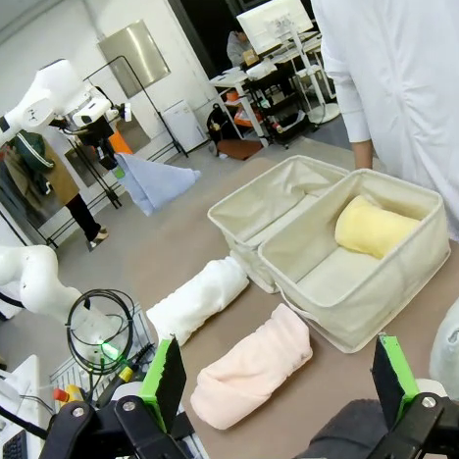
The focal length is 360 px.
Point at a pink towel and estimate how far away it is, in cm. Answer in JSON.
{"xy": [240, 380], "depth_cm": 53.5}
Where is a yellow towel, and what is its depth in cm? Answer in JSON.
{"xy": [370, 229], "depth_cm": 64.2}
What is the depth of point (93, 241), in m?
3.59
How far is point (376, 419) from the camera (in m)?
0.41
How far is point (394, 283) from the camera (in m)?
0.53
